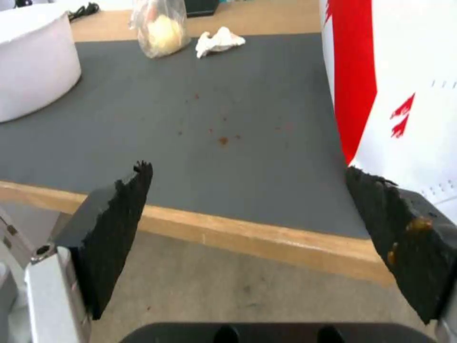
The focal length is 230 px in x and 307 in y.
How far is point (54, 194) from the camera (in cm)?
26.4
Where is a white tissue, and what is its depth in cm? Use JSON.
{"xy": [224, 39], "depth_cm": 45.7}
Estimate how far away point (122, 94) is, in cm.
38.9
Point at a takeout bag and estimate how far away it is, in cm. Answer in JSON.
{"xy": [391, 50], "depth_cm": 14.2}
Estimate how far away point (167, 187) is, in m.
0.25
